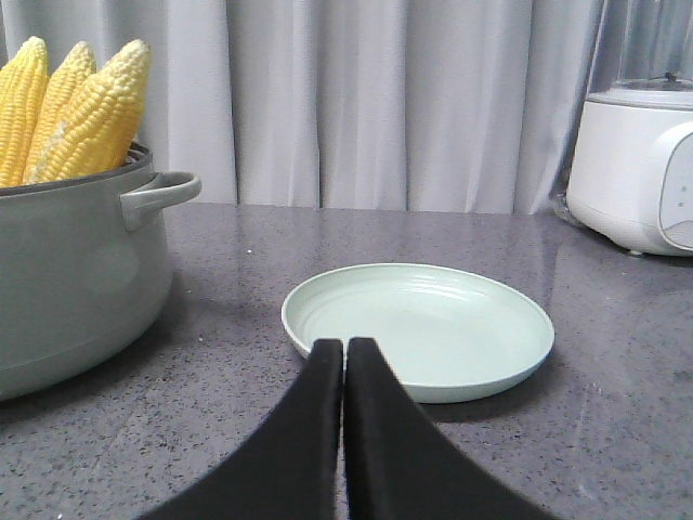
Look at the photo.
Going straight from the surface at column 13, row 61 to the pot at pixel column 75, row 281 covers 24.0 cm.
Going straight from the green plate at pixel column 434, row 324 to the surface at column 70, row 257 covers 26.4 cm.
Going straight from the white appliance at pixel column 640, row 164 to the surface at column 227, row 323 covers 45.3 cm.
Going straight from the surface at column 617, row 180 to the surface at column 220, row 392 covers 48.8 cm.
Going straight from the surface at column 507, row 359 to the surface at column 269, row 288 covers 23.2 cm.
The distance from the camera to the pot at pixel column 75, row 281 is 31.5 cm.
